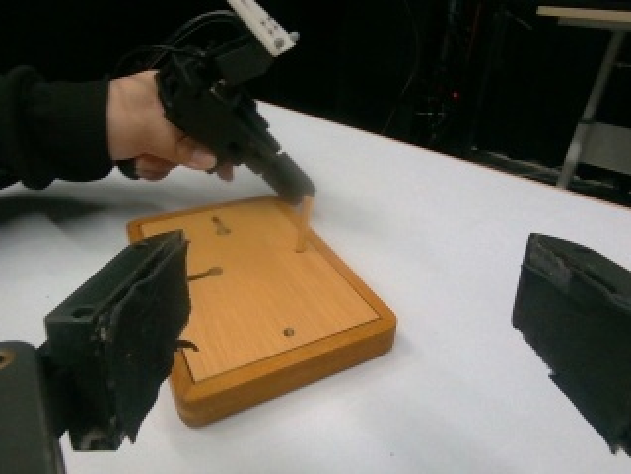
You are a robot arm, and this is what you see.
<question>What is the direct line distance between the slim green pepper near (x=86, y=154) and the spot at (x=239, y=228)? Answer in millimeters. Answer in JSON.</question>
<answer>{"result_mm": null}</answer>
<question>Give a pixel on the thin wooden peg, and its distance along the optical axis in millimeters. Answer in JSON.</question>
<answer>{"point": [304, 224], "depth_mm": 303}</answer>
